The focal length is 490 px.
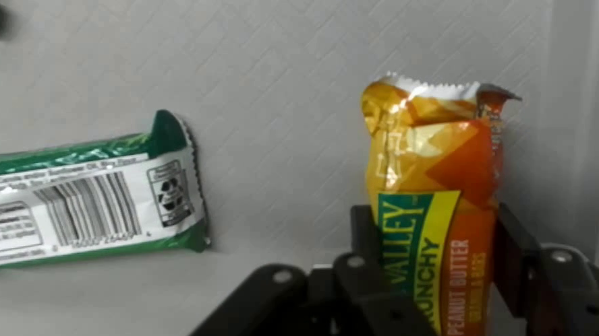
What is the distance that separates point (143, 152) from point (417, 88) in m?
0.098

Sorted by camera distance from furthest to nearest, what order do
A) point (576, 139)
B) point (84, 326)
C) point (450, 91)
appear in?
1. point (84, 326)
2. point (576, 139)
3. point (450, 91)

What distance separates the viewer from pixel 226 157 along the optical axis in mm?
199

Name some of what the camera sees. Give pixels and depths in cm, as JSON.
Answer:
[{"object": "orange-yellow peanut butter granola bar", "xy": [428, 155], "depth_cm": 13.8}, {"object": "green-and-white bar", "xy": [66, 205], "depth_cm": 18.4}]

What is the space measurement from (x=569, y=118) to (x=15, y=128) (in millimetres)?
212

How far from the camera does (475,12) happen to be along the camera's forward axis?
0.176 meters

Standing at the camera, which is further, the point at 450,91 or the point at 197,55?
the point at 197,55

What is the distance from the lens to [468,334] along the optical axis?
151 millimetres

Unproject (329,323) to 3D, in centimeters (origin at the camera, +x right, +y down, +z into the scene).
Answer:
(0.8, 3.9, 12.2)

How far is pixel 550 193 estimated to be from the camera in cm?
18.4

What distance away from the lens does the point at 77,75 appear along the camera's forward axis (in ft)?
0.645

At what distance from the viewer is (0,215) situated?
7.38 inches

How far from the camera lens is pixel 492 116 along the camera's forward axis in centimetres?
13.9

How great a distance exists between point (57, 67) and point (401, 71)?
0.130m

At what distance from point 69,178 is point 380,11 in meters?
0.126

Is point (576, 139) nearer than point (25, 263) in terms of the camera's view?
Yes

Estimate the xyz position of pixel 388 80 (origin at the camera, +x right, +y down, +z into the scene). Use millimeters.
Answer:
(27, -26, 146)

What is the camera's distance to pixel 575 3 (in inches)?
6.55
